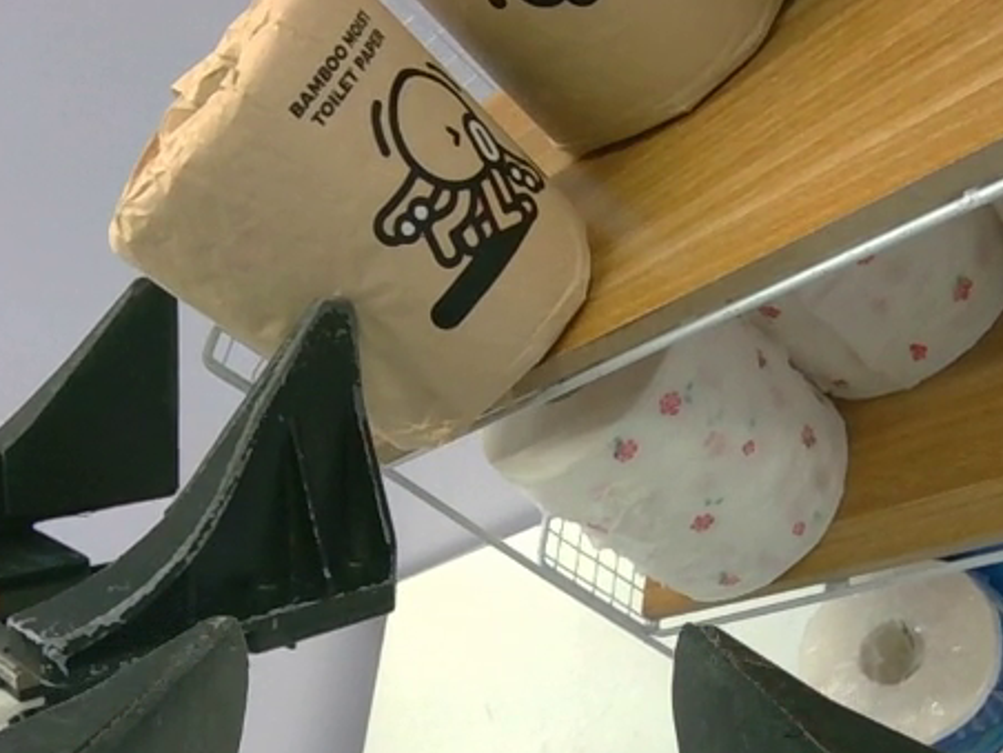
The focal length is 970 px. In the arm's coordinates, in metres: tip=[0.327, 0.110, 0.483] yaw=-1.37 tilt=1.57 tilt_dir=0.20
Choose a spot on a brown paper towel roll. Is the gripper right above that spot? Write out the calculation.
Brown paper towel roll: pixel (329, 181)
Where the gripper would land: below the picture
Offset right in the picture ≈ -0.029 m
Offset up in the picture ≈ 0.143 m
Picture right, in the arm's axes = (cos(yaw), sin(yaw)) = (cos(-1.37), sin(-1.37)) = (0.199, -0.980)
Picture up, in the arm's axes = (-sin(yaw), cos(yaw)) = (0.980, 0.199)
Move = offset right · picture right + offset up · picture up = -0.029 · (0.199, -0.980) + 0.143 · (0.980, 0.199) = (0.134, 0.057) m
New position = tip + move = (0.327, 0.110) + (0.134, 0.057) = (0.461, 0.167) m
Distance to move = √(0.134² + 0.057²) = 0.146 m
Lined up (within 0.02 m)? 0.146 ≥ 0.02, so no
